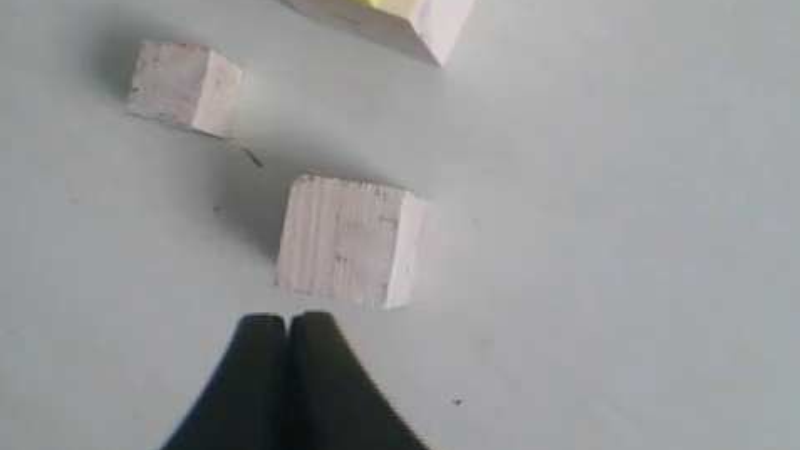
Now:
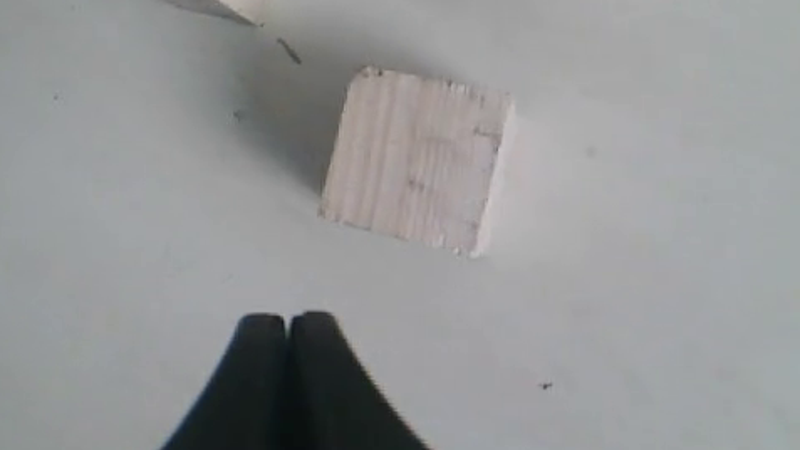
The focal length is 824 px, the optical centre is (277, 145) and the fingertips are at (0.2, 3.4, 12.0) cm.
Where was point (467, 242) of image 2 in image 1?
[380, 298]
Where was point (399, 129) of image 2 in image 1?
[327, 218]
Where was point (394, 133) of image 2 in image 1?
[324, 221]
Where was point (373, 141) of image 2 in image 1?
[309, 228]
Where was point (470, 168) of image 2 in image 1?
[379, 245]
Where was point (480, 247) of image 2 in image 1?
[391, 301]
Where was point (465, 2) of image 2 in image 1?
[381, 117]
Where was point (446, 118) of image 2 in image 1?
[360, 209]
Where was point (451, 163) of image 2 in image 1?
[365, 242]
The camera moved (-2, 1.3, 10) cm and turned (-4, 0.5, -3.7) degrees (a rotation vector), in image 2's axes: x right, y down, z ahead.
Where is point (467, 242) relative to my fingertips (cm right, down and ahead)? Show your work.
In image 1: (380, 298)
Lens distortion: small
With the camera's turn undone = (380, 298) rotated by (4, -0.5, 3.7) degrees = (364, 245)
Parallax in x = 364 − 467 = -103 px
Pixels from centre = 364 − 277 = 87 px
Depth = (focal length × move right − pixels from centre × move ahead) ÷ parallax = (824 × (-2) − 87 × 10) ÷ (-103) = (-1648 − 870) ÷ (-103) = -2518 ÷ (-103) = 24.4 cm
Right of the camera = (x − centre x) × depth ÷ focal length = (467 − 277) × 24.4 ÷ 824 = 5.6 cm
Down from the camera = (y − centre y) × depth ÷ focal length = (242 − 145) × 24.4 ÷ 824 = 2.9 cm
From the fingertips = (right, down, depth) − fingertips = (5.6, 2.9, 24.4) − (0.2, 3.4, 12.0) = (5.4, -0.5, 12.4) cm
Would closing now pinch that exact spot? no
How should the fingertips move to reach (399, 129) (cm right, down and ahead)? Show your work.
In image 1: (327, 218)
Lens distortion: small
With the camera's turn undone = (327, 218) rotated by (4, -0.5, 3.7) degrees = (317, 163)
Parallax in x = 317 − 399 = -82 px
Pixels from centre = 317 − 277 = 40 px
Depth = (focal length × move right − pixels from centre × move ahead) ÷ parallax = (824 × (-2) − 40 × 10) ÷ (-82) = (-1648 − 400) ÷ (-82) = -2048 ÷ (-82) = 25.0 cm
Right of the camera = (x − centre x) × depth ÷ focal length = (399 − 277) × 25.0 ÷ 824 = 3.7 cm
Down from the camera = (y − centre y) × depth ÷ focal length = (129 − 145) × 25.0 ÷ 824 = -0.5 cm
From the fingertips = (right, down, depth) − fingertips = (3.7, -0.5, 25.0) − (0.2, 3.4, 12.0) = (3.5, -3.9, 13.0) cm
Would closing now pinch that exact spot? no
